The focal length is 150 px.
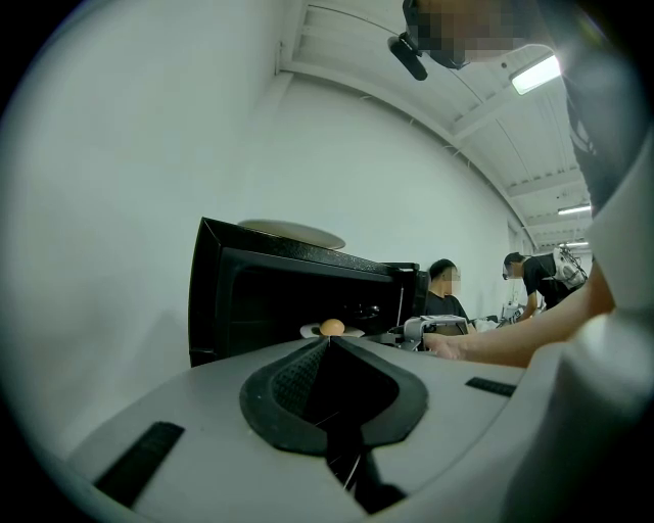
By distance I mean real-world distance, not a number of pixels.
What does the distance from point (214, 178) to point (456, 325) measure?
112.7cm

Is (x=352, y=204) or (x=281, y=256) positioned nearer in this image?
(x=281, y=256)

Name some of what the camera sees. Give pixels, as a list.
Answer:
- fridge (266, 296)

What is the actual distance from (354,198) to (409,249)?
1.870 ft

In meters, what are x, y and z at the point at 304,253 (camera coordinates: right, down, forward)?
(-0.028, -0.006, 0.165)

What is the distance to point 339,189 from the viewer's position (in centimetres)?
98.9

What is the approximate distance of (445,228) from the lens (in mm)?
1226

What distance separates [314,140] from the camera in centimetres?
95.7

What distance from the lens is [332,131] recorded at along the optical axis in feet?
3.269

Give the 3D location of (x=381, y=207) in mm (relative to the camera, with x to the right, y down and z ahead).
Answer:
(381, -374, 1061)

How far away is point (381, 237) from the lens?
1.049 metres

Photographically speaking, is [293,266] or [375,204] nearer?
[293,266]

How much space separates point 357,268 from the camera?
22.7 centimetres

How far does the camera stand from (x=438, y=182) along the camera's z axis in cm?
124.6

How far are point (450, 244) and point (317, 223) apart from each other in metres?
1.252

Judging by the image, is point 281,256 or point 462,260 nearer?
point 281,256

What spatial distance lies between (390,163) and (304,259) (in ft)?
4.397

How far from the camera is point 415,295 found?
0.991 ft
